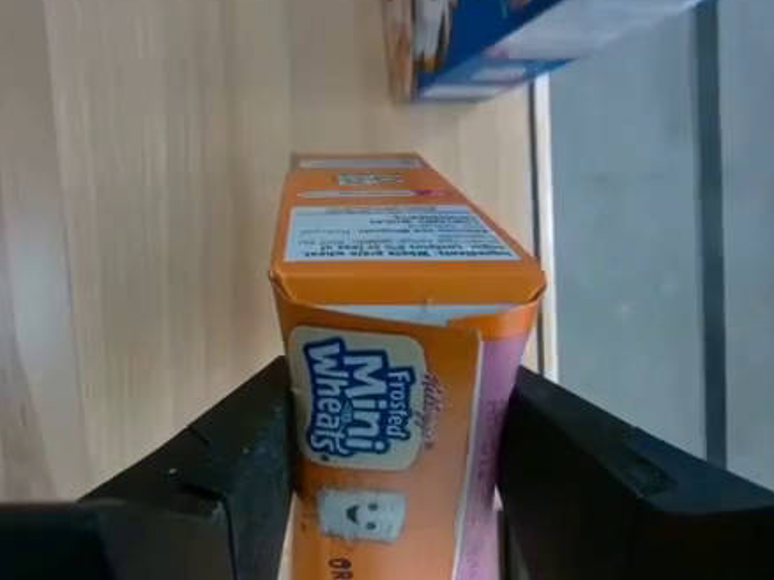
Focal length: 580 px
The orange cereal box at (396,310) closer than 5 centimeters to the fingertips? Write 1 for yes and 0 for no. 1
